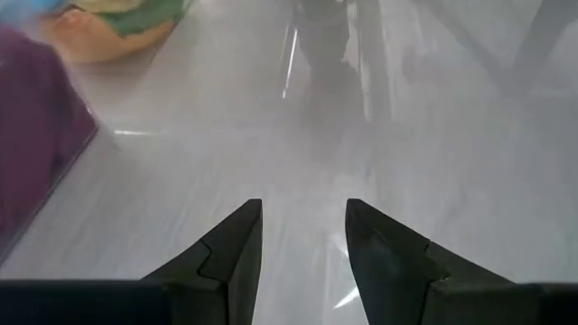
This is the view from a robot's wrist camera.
How much larger is the depth of the spot at x=116, y=210 than that of the spot at x=199, y=253?
From the camera, the spot at x=116, y=210 is more distant than the spot at x=199, y=253 by 21.4 centimeters.

Quick one: depth of the spot at x=83, y=155?
Seen from the camera, the spot at x=83, y=155 lies at a depth of 32.6 centimeters.

Camera distance of the spot at x=54, y=17?
From the lens, the spot at x=54, y=17 is about 35.3 centimeters away.

Which sits further from the lens, the spot at x=51, y=131 or the spot at x=1, y=191?
Depth comparison of the spot at x=1, y=191 and the spot at x=51, y=131: the farther is the spot at x=51, y=131.

How far away does the spot at x=419, y=31 sit from the point where this was shot?
Seen from the camera, the spot at x=419, y=31 lies at a depth of 39.2 centimeters.

